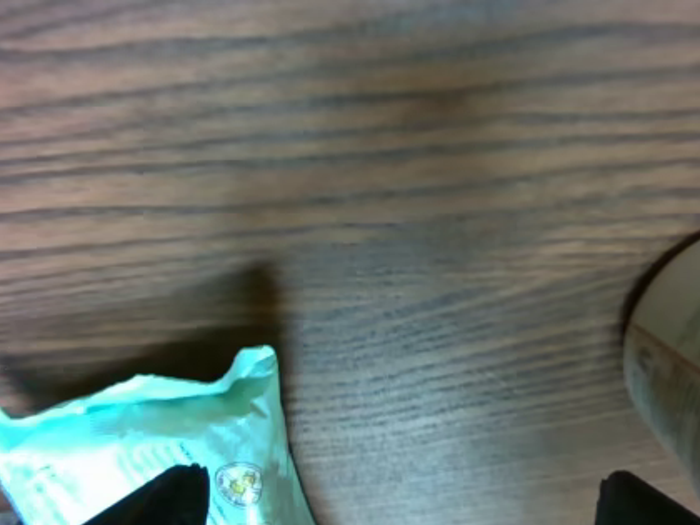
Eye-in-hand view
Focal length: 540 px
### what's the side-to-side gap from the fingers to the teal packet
Left: 7.9 cm

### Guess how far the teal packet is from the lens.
12.7 cm

